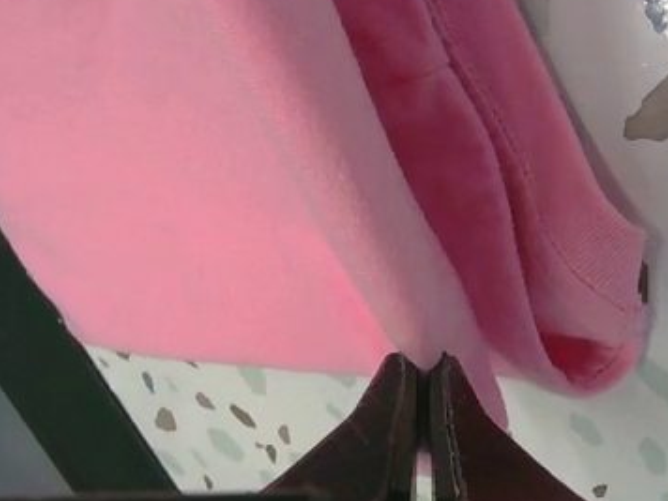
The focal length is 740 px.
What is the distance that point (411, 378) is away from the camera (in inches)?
5.00

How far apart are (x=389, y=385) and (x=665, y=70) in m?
0.082

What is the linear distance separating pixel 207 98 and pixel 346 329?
63 millimetres

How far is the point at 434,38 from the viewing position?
0.152 m

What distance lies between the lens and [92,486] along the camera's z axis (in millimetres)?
435

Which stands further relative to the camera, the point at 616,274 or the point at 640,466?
the point at 640,466

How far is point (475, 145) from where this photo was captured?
0.154 meters

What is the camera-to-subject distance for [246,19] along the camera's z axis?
0.389 feet

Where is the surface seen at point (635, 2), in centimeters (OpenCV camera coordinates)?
(5.8, -4.8, 13.7)

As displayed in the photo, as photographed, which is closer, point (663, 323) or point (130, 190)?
point (663, 323)

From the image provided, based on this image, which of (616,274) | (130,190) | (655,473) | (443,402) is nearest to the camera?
(443,402)

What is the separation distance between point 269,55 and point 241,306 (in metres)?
0.100

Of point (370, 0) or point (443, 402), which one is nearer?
point (443, 402)

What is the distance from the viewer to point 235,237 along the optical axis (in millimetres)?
193

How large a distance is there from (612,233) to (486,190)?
0.028m

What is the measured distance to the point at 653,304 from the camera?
16.1cm

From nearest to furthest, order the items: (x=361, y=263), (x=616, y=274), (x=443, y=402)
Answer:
(x=443, y=402) < (x=361, y=263) < (x=616, y=274)

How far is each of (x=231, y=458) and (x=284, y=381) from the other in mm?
72

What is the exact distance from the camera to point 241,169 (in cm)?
17.8

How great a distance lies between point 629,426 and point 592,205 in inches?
2.60

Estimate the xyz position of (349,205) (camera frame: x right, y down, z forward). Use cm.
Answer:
(0.3, -0.8, 12.6)

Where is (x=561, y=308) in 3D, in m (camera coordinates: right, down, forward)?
(0.051, 0.013, 0.160)

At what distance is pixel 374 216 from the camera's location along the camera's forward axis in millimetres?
127
